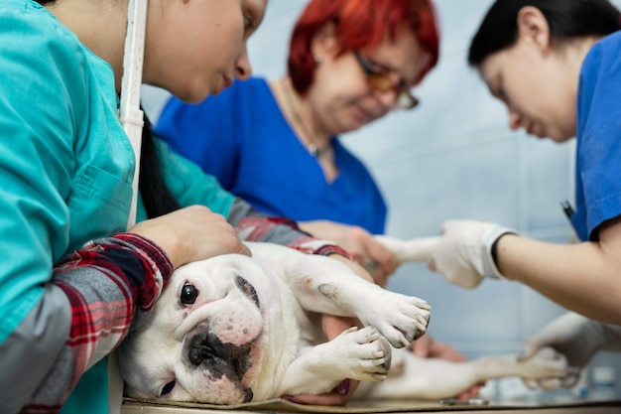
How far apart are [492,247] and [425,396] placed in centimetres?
29

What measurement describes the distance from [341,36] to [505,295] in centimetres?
82

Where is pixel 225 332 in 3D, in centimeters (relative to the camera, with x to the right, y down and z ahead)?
(-9, 14, 73)

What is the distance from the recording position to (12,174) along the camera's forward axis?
1.78 ft

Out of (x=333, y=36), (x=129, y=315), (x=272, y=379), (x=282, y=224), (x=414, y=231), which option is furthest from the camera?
(x=414, y=231)

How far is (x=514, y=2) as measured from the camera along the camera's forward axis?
1.24 meters

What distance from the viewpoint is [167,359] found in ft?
2.46

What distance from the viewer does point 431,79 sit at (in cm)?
205

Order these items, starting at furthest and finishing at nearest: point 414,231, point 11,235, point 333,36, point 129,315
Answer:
1. point 414,231
2. point 333,36
3. point 129,315
4. point 11,235

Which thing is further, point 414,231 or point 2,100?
point 414,231

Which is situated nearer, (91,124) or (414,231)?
(91,124)

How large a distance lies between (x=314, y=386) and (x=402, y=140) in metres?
1.42

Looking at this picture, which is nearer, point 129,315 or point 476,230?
point 129,315

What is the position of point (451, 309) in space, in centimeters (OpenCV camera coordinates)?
(41, 30, 190)

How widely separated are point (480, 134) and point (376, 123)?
412 millimetres

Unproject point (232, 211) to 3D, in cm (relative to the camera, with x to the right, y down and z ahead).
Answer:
(-14, 1, 119)

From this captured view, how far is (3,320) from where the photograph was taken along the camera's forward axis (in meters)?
0.51

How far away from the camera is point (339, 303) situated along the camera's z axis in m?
0.81

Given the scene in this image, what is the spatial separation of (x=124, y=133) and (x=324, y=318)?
1.14 ft

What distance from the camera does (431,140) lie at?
2.04m

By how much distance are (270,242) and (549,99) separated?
1.89ft

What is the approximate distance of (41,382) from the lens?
53 cm

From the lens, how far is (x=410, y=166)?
2.09 metres
